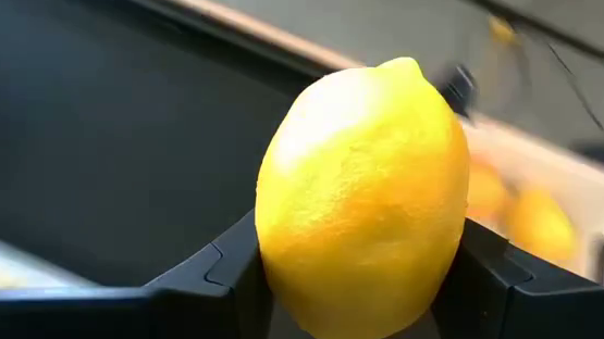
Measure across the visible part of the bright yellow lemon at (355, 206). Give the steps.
Physical span ≈ 4.7 cm
Edge pixels: (256, 228), (467, 183)
Span in the image = √((467 − 256)² + (228 − 183)²) = 216 px
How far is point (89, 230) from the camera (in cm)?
30.2
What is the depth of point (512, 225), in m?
0.33
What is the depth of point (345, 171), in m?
0.07
